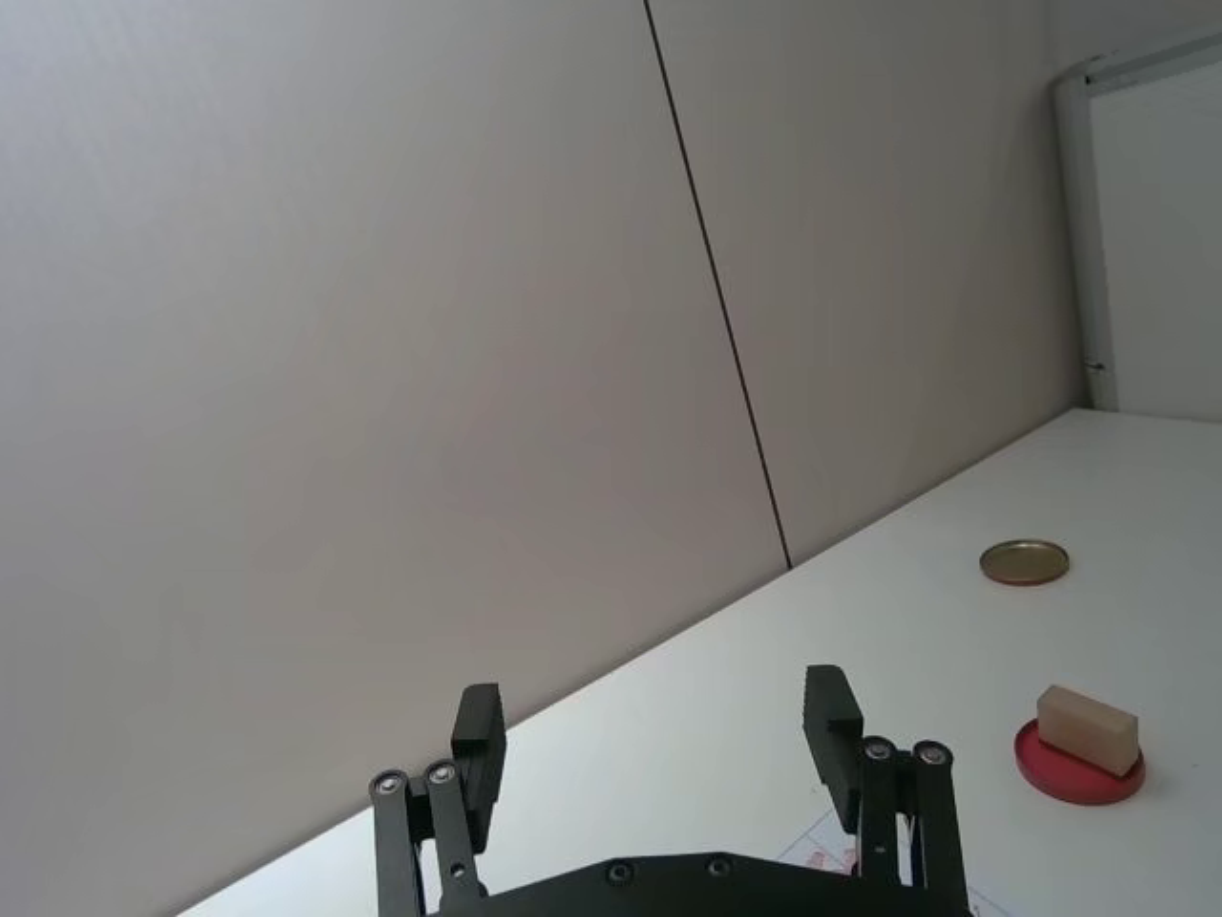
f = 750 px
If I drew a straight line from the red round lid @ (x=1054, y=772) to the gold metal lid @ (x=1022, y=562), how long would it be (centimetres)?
24.6
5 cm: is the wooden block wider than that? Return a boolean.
false
